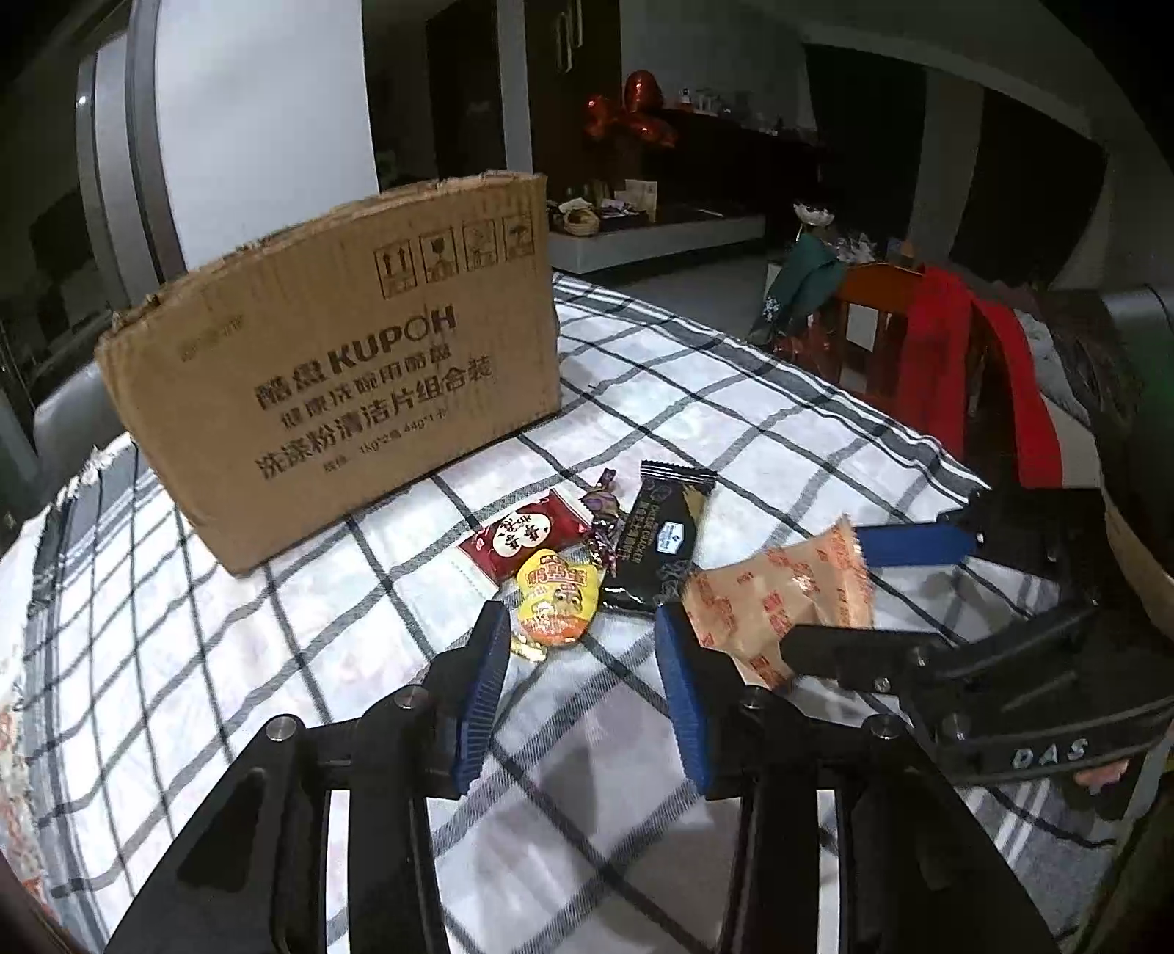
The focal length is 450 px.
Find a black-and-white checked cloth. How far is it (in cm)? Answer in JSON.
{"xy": [593, 770], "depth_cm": 14.4}
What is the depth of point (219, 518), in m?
0.17
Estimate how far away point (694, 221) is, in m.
2.38
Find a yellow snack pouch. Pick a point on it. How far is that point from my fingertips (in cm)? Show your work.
Where the fingertips would meet: at (581, 617), depth ~ 13.1 cm
Yellow snack pouch: at (560, 594), depth ~ 17.9 cm
Forward = object depth - fingertip depth = 17.9 - 13.1 = 4.8 cm
Right of the fingertips ~ -0.8 cm
Down from the fingertips ~ 0.3 cm
Total distance = sqrt(forward**2 + right**2 + down**2) = sqrt(4.8**2 + (-0.8)**2 + 0.3**2) = 4.9 cm
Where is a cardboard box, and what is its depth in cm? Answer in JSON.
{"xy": [356, 349], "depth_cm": 18.1}
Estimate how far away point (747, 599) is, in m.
0.16
